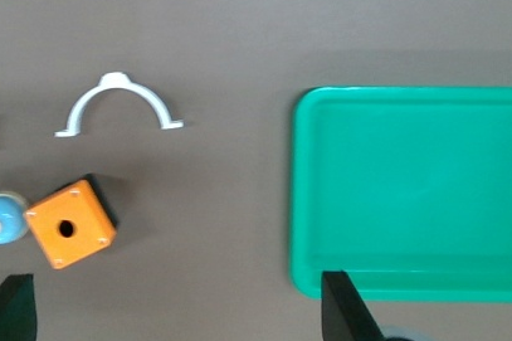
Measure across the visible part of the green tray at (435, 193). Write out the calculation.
Actual size ≈ 26.2 cm
Opposite edges: (435, 300), (437, 88)
Apparent size = √((437 − 435)² + (300 − 88)²) = 212 px
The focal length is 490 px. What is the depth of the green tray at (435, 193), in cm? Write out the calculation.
Distance = focal length × actual size ÷ apparent size = 490 × 26.2 ÷ 212 = 60.6 cm
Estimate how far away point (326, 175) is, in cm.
60.3
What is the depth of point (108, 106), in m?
0.600
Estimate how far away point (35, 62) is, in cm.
59.6
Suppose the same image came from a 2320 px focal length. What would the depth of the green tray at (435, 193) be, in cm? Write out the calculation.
Distance = focal length × actual size ÷ apparent size = 2320 × 26.2 ÷ 212 = 286.7 cm
